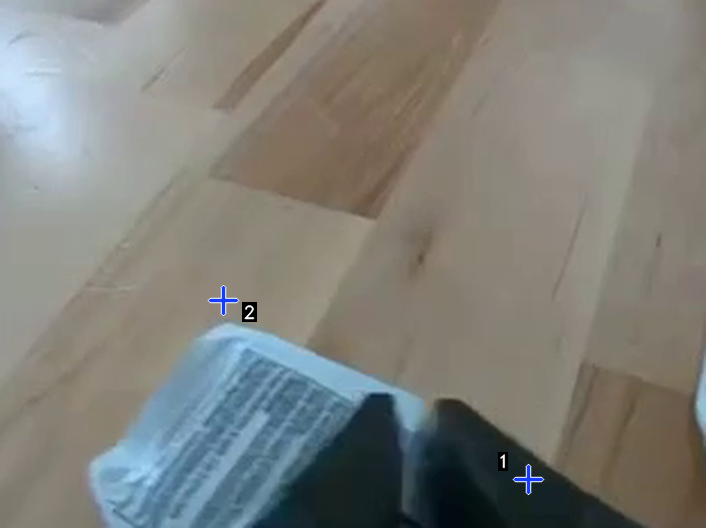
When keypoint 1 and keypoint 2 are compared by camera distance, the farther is keypoint 2.
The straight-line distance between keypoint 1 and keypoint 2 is eighty-nine millimetres.
